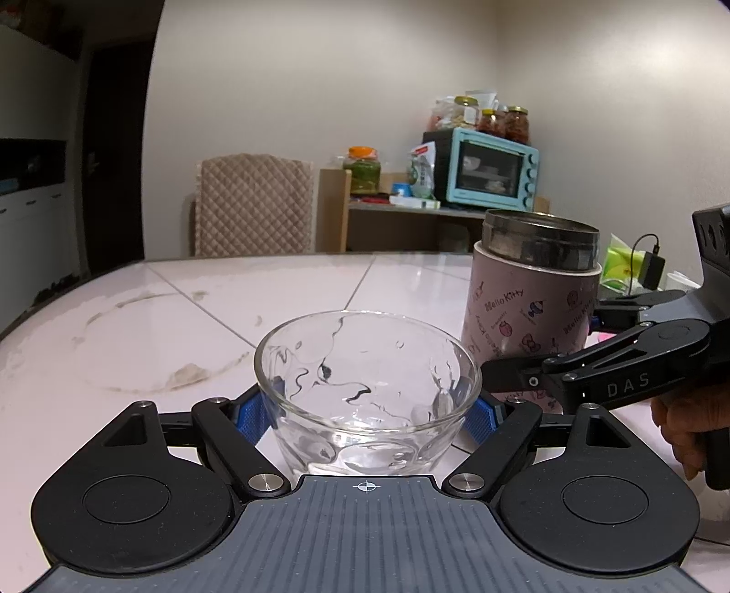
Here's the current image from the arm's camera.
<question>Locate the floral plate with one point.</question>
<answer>No floral plate visible.</answer>
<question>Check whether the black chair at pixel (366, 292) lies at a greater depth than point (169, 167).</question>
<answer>Not in view.</answer>
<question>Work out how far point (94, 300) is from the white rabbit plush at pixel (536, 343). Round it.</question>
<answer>Not in the image.</answer>
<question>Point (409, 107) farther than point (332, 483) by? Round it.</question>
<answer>Approx. 48 inches.</answer>
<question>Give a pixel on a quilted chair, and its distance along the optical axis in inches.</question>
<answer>(252, 205), 44 inches</answer>
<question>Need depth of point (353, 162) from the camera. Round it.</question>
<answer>Approx. 47 inches.</answer>
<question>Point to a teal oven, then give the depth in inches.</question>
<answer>(483, 169), 48 inches</answer>
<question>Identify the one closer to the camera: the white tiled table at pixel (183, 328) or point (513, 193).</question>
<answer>The white tiled table at pixel (183, 328).</answer>
